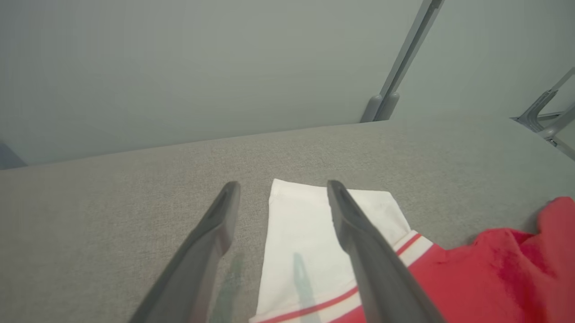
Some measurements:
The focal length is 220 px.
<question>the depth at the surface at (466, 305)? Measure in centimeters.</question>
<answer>~16.3 centimeters</answer>
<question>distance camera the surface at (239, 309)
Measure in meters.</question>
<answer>~0.149 meters</answer>
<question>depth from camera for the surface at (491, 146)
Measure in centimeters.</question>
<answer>~36.1 centimeters</answer>
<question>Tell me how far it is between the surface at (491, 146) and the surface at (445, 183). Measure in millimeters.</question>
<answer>~181 millimeters</answer>
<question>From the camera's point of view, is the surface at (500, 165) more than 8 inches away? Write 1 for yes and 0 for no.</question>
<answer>1</answer>
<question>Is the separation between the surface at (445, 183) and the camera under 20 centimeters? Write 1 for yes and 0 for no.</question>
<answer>0</answer>
